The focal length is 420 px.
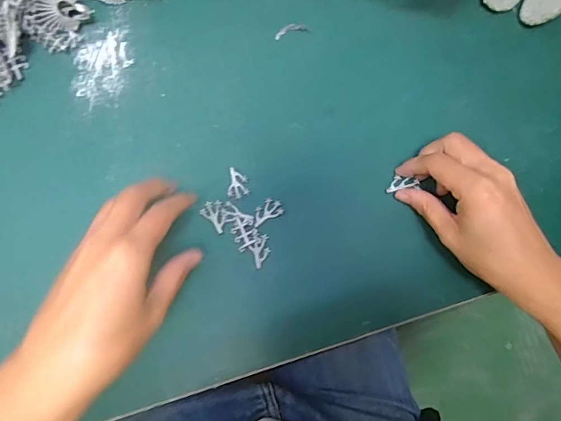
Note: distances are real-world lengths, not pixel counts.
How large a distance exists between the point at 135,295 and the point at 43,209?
164 mm

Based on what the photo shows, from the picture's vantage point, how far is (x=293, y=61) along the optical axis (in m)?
0.36

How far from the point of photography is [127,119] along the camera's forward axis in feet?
1.13

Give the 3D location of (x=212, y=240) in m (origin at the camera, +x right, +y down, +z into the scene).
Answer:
(-0.054, 0.024, 0.326)

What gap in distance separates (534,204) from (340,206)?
0.525 feet

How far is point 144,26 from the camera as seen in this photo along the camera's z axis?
360 mm

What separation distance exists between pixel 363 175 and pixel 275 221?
8.2cm

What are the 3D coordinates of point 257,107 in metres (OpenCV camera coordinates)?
(-0.019, -0.087, 0.351)

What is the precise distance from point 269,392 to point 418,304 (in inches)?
6.98

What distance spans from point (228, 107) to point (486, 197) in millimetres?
209

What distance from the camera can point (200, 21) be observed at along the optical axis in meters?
0.36

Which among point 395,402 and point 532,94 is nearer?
point 532,94

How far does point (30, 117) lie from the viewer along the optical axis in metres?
0.34

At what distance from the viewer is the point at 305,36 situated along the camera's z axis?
1.195 feet

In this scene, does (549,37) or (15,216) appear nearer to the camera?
(15,216)

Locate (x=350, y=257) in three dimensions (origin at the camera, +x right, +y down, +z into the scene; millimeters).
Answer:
(55, 37, 330)

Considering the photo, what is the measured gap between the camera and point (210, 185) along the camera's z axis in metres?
0.33

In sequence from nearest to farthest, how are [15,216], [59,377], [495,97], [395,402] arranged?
[59,377]
[15,216]
[495,97]
[395,402]

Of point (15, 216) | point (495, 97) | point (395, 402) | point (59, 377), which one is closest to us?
point (59, 377)

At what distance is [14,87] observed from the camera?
341 millimetres

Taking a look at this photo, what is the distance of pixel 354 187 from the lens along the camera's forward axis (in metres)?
0.34

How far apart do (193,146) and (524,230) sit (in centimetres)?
24.9

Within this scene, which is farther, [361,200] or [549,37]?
[549,37]
